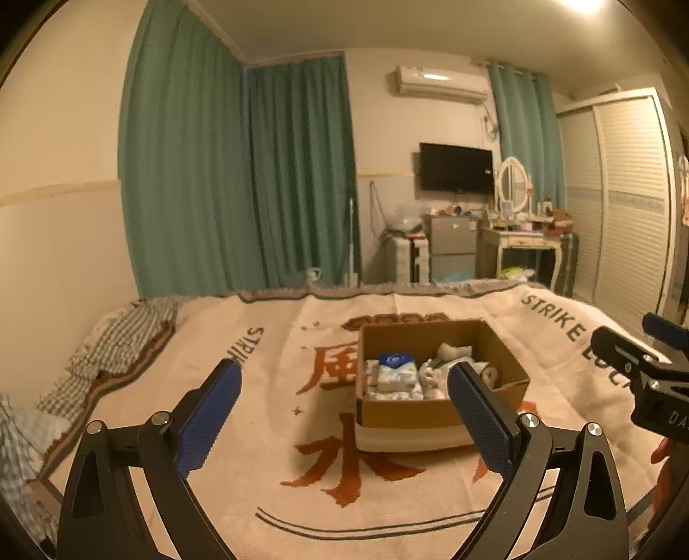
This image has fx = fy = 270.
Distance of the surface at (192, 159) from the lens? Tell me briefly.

1.199 metres from the camera.

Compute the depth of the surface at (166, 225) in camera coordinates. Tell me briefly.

Somewhere near 1.035 metres.

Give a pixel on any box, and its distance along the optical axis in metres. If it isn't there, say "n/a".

(435, 414), 0.250 metres

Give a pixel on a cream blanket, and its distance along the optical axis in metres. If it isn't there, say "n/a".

(276, 345), 0.557 metres

